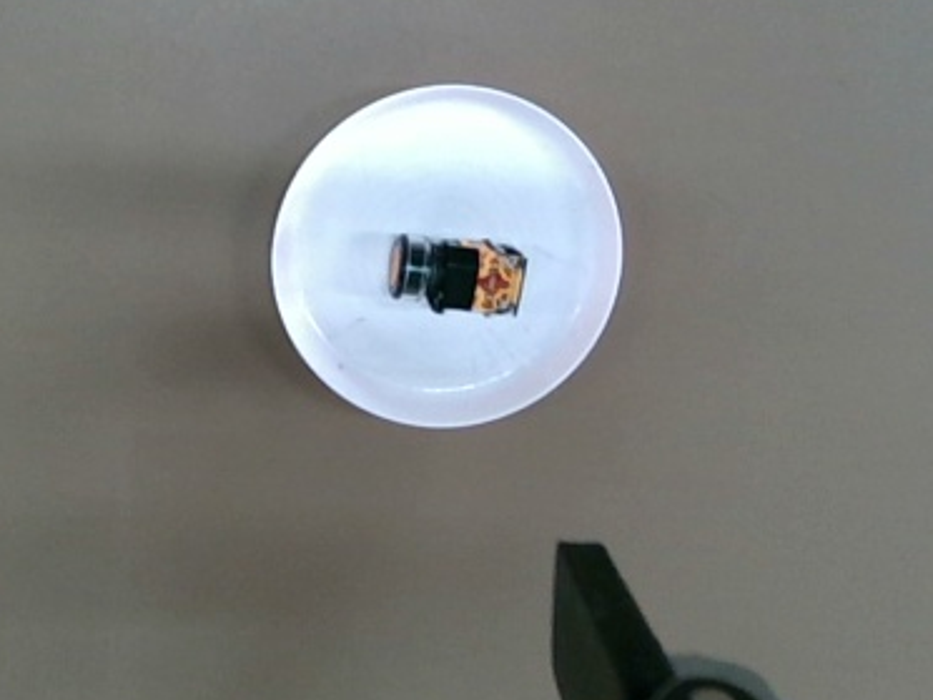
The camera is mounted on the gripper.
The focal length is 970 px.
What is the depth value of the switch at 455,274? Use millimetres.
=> about 497 millimeters
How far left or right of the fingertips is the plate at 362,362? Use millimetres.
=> 25 millimeters to the right
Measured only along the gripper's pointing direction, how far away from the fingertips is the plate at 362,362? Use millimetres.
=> about 365 millimeters
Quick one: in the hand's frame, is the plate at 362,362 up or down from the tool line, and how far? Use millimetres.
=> 65 millimeters down
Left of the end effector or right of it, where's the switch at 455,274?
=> right
